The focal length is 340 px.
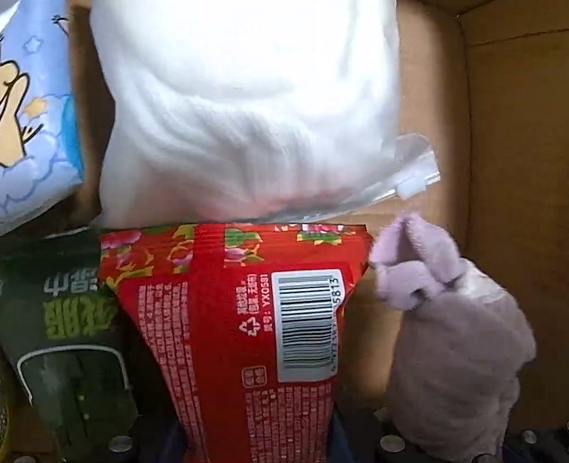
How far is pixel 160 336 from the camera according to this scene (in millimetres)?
77

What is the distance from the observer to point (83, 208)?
0.12m

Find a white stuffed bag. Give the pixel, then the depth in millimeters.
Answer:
(251,77), 91 millimeters

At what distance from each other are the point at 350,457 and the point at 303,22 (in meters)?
0.12

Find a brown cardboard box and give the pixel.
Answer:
(541,192)

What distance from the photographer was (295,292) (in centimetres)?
8.2

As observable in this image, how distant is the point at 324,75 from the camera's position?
3.80 inches

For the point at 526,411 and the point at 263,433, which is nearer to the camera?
the point at 263,433

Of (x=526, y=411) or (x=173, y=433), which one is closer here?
(x=173, y=433)

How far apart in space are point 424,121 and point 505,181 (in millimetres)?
53

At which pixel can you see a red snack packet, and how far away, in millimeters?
(245, 345), 79 millimeters

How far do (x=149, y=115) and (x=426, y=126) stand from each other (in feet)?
0.44

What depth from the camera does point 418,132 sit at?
15.7 cm

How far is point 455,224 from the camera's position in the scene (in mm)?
171

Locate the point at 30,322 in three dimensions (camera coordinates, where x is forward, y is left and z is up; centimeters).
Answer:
(7.7, 7.7, -2.4)

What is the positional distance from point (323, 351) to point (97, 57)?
0.452 ft

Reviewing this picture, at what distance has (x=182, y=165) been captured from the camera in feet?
0.33

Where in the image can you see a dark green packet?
[64, 333]

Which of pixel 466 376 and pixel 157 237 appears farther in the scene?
pixel 157 237

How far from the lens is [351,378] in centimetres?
15.4

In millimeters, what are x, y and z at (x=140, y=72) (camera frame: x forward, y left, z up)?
(88, 42, 50)
